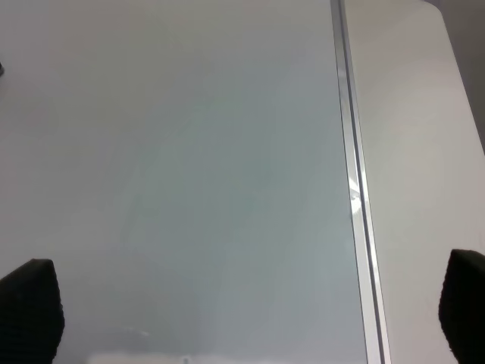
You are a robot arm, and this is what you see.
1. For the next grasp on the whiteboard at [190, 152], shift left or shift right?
Left.
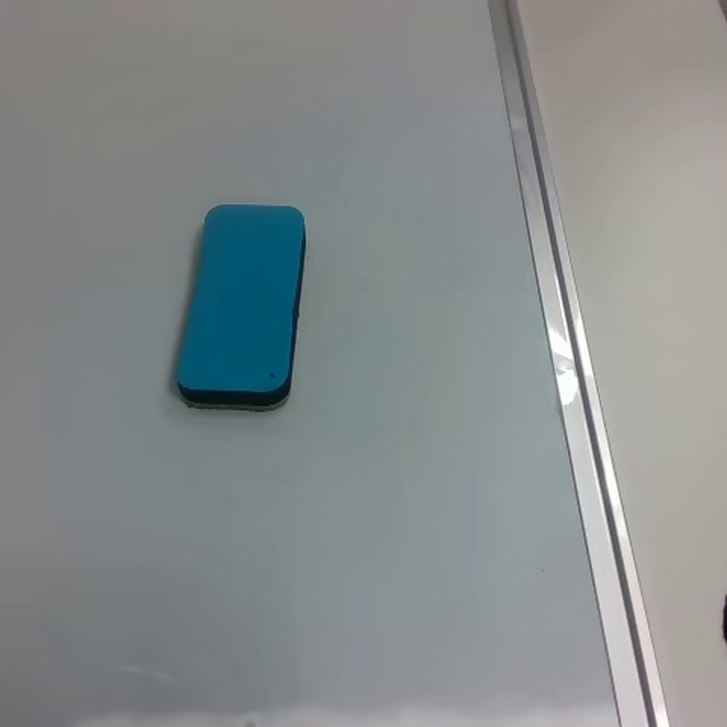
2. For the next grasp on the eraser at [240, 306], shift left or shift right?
Left.
